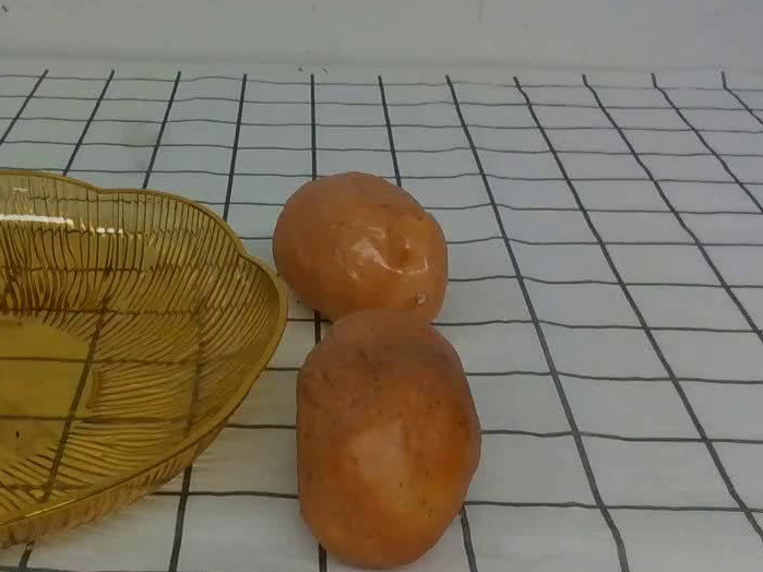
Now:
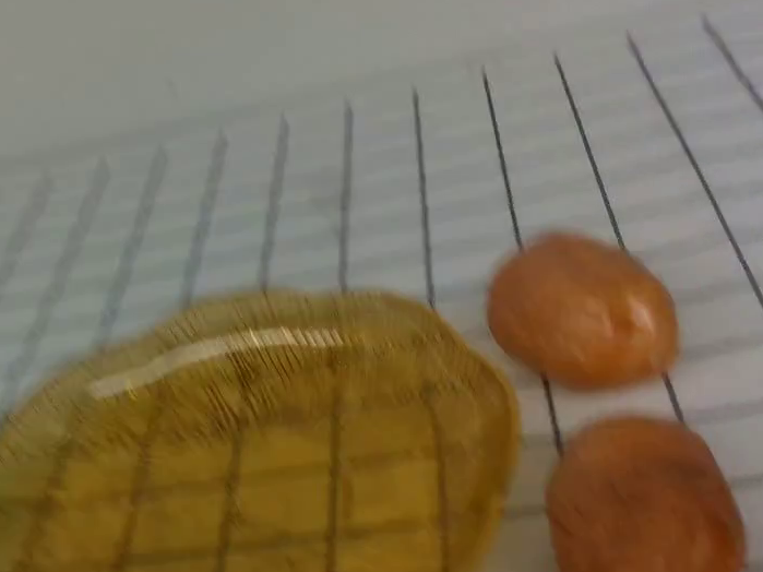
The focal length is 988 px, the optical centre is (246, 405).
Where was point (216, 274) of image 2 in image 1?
hidden
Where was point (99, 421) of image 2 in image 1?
out of view
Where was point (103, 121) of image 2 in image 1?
out of view
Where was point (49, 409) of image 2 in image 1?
out of view
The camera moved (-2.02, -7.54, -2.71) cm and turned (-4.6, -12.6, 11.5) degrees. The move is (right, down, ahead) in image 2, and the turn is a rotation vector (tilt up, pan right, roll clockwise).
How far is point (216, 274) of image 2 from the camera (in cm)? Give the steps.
Same point in image 1: hidden, so can't triangulate
Estimated depth ≈ 59.1 cm
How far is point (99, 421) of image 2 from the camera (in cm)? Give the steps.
Same point in image 1: out of view, so can't triangulate
Estimated depth ≈ 49.4 cm
